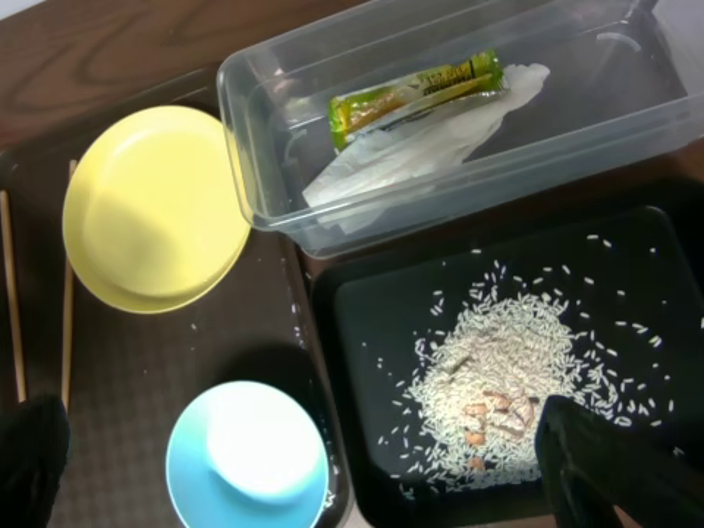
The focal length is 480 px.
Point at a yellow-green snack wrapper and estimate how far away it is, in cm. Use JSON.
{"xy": [367, 109], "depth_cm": 37.4}
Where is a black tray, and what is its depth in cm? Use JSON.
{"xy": [668, 217], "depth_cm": 33.2}
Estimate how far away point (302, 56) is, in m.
0.370
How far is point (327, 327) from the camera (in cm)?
37.6
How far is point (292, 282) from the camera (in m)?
0.390
